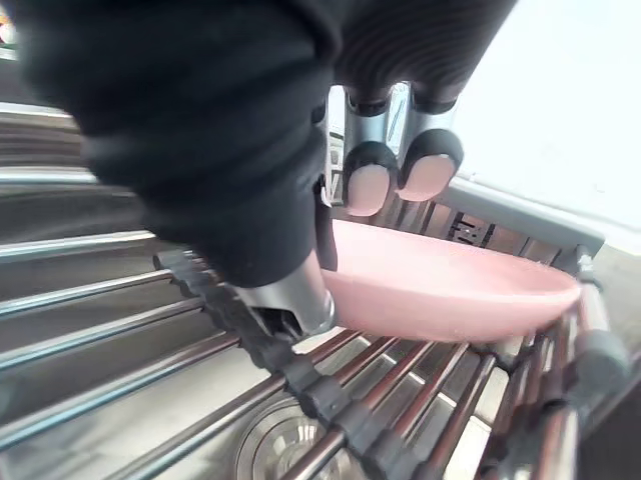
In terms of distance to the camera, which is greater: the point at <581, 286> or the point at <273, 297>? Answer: the point at <581, 286>
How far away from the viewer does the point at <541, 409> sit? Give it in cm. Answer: 10 centimetres
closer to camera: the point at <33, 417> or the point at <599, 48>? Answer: the point at <33, 417>
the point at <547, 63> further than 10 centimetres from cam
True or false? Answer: true
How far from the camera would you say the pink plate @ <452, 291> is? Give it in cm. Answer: 10 centimetres
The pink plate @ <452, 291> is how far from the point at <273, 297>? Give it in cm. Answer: 6 centimetres
